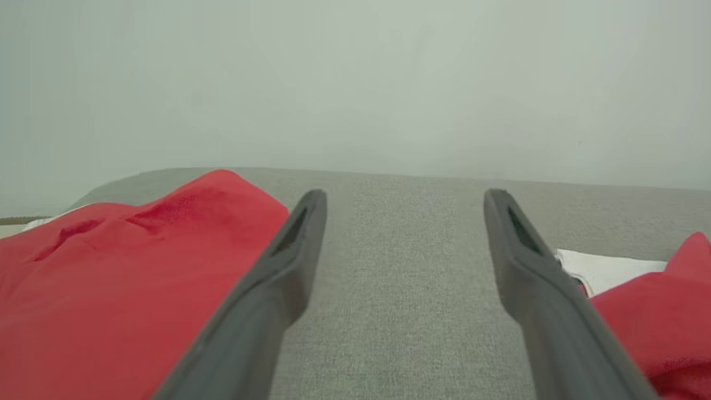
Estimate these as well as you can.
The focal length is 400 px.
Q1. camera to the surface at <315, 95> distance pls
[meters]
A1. Approximately 0.560 metres.

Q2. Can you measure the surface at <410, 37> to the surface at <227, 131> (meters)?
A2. Approximately 0.294 metres.

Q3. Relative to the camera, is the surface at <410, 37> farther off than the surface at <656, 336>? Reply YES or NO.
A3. YES.

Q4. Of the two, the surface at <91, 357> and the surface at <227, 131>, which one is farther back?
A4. The surface at <227, 131>.

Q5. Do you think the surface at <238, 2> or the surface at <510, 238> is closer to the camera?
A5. The surface at <510, 238>.

